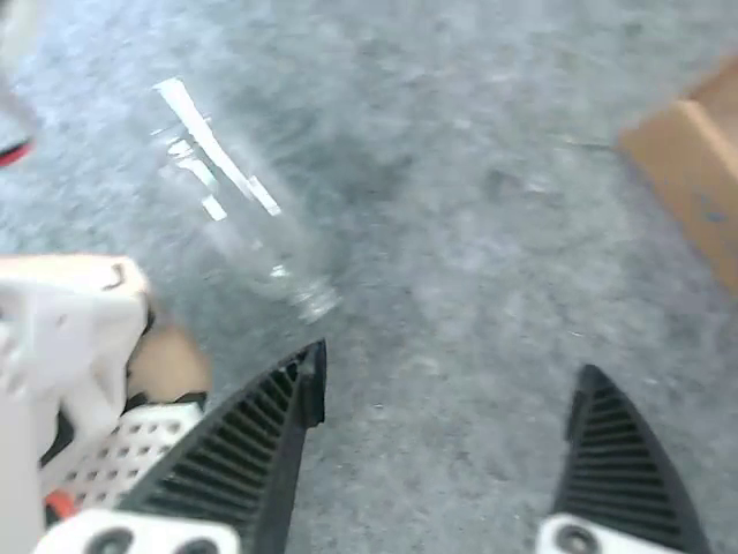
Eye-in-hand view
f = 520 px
(1) Sharing only one half of the picture, left or right, which half would mostly leave out the bottle located at (251,219)?
Solution: Right.
(2) If the robot turns its camera a little to the right, does the cardboard box located at (683,147) move toward the middle of the view?
Solution: Yes.
(3) If the bottle located at (251,219) must end up exactly halfway across the photo, which way does it travel, left or right?
Solution: Right.
